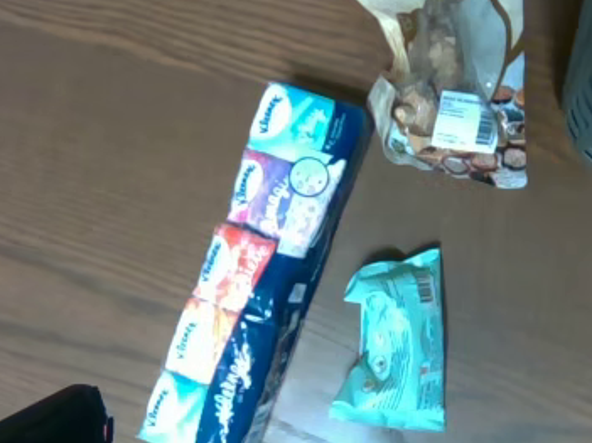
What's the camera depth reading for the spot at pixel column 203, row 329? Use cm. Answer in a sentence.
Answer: The distance from the camera to the spot at pixel column 203, row 329 is 38.0 cm.
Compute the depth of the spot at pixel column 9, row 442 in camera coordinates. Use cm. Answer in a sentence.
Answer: Measured from the camera, the spot at pixel column 9, row 442 is 7.2 cm away.
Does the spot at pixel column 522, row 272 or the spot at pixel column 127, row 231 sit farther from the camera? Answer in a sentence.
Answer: Between the spot at pixel column 522, row 272 and the spot at pixel column 127, row 231, the more distant from the lens is the spot at pixel column 127, row 231.
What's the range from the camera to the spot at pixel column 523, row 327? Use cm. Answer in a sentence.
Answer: Relative to the camera, the spot at pixel column 523, row 327 sits at a depth of 38.6 cm.
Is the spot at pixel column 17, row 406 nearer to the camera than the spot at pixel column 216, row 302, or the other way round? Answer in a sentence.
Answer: Between the spot at pixel column 216, row 302 and the spot at pixel column 17, row 406, the lens is nearest to the spot at pixel column 216, row 302.
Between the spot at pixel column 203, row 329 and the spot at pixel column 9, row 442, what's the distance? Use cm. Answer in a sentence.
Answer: The distance from the spot at pixel column 203, row 329 to the spot at pixel column 9, row 442 is 31.3 cm.
